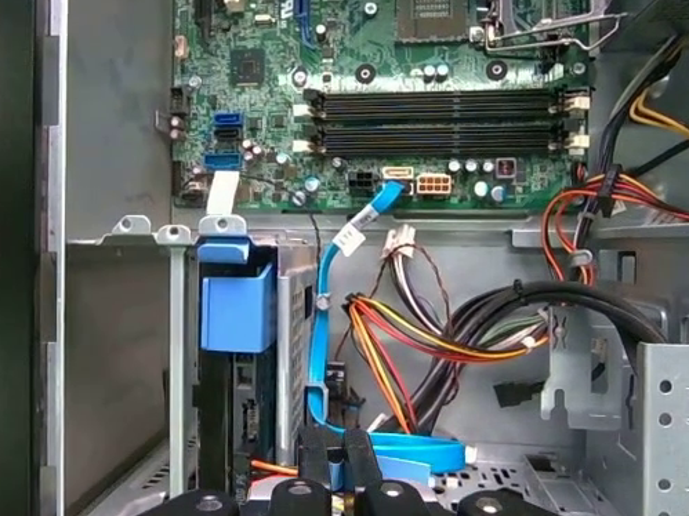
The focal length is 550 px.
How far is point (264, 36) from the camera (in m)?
0.336
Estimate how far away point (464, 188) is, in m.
0.316
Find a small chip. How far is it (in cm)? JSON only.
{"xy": [246, 61], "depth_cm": 33.6}
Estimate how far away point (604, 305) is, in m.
0.236
